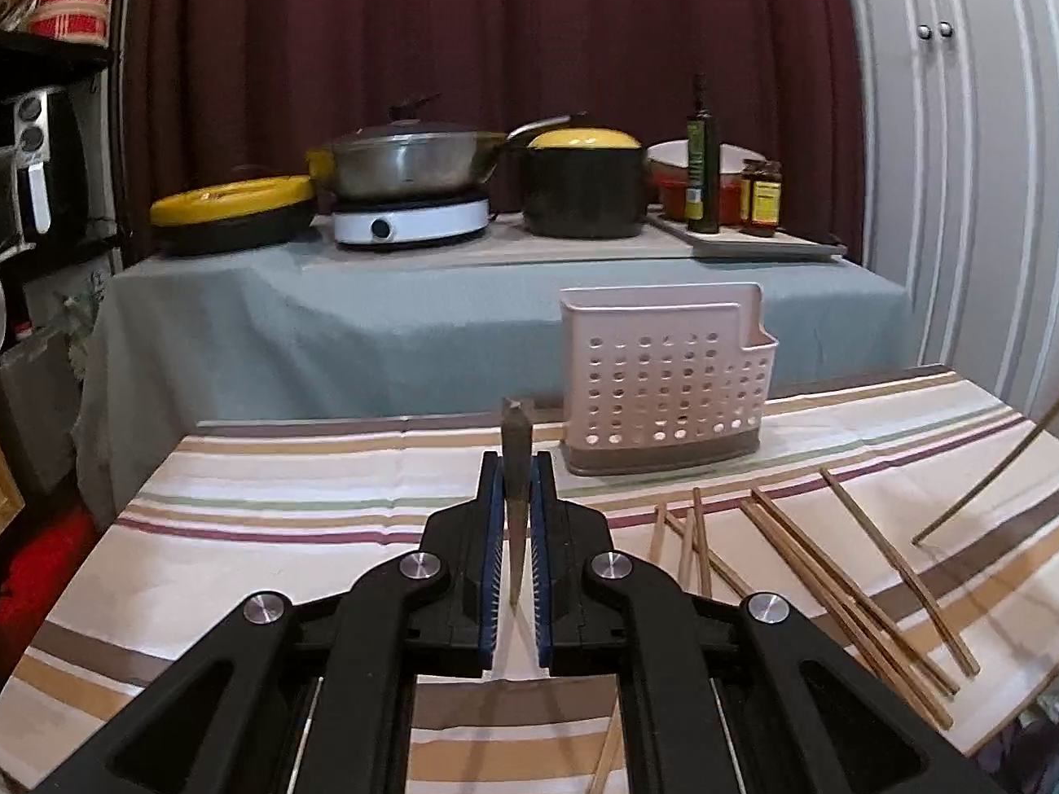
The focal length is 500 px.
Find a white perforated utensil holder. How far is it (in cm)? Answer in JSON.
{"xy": [669, 367], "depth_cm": 37.7}
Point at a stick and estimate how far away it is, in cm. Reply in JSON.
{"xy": [890, 551], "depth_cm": 26.9}
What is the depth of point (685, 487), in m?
0.383
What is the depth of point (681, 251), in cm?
71.5
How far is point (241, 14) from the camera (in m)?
0.832
